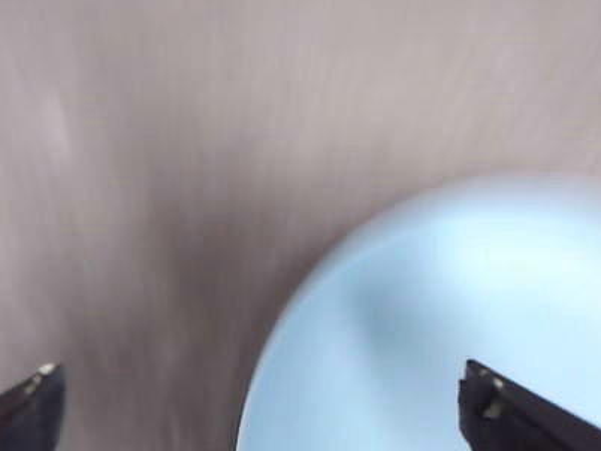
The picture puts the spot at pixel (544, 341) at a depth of 24.8 cm.
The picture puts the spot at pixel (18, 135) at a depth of 28.6 cm.
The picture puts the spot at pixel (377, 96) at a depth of 29.3 cm.
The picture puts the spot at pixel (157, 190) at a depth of 27.6 cm.
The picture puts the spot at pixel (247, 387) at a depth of 24.5 cm.
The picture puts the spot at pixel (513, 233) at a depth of 25.6 cm.
